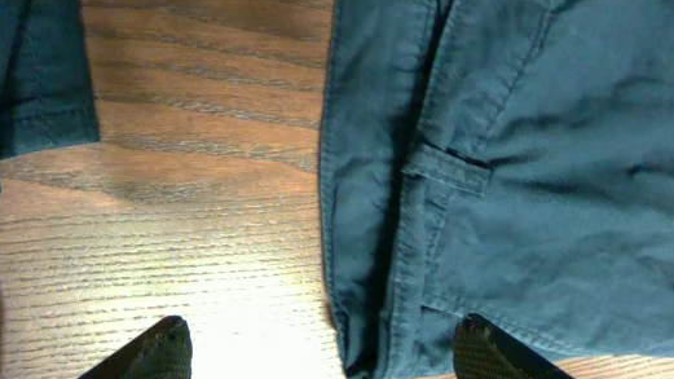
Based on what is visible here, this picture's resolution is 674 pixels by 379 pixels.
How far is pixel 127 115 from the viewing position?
0.478 feet

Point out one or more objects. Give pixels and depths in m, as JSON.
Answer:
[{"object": "shorts", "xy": [554, 149], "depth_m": 0.196}]

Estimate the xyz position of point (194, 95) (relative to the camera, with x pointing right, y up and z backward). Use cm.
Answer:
(-5.2, 3.5, -15.2)

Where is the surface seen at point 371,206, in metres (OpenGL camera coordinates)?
(0.015, -0.007, -0.181)

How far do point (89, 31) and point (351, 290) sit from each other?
140 mm

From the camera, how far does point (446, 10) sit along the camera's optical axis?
175 millimetres

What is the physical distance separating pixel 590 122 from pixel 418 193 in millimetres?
97

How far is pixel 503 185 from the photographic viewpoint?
0.188 meters

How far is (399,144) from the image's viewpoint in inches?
7.09

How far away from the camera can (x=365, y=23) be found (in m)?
0.167

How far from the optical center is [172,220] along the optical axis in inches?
6.23

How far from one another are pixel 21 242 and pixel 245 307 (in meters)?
0.085

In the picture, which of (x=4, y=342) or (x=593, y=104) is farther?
(x=593, y=104)

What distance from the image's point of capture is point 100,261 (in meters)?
0.152

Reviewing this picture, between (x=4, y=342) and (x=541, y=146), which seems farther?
(x=541, y=146)

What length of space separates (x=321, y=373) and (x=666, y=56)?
23.0 centimetres

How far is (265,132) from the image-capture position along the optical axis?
164 millimetres
